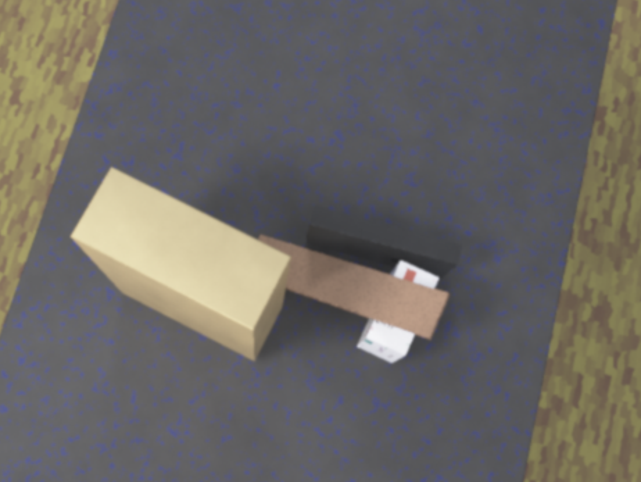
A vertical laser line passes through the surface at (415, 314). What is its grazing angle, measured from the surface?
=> Around 62 degrees
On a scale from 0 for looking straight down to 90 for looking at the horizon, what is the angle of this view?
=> Around 15 degrees
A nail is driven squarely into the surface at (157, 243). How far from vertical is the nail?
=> Around 0 degrees
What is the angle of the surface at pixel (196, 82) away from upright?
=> Around 90 degrees
